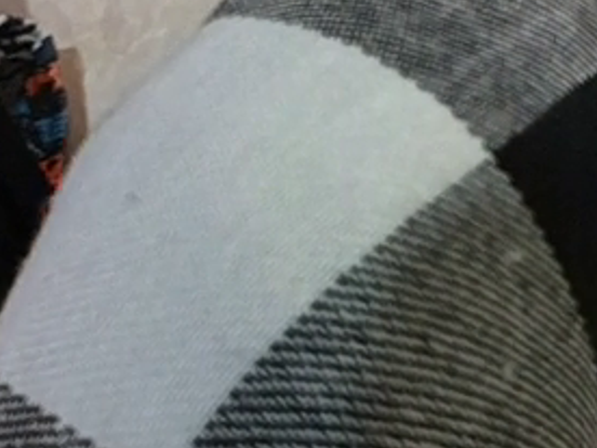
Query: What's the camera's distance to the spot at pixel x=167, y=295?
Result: Maybe 2.0 inches.
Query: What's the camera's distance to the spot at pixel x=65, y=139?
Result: Maybe 12.0 inches.
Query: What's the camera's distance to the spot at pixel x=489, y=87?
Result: Maybe 2.4 inches.
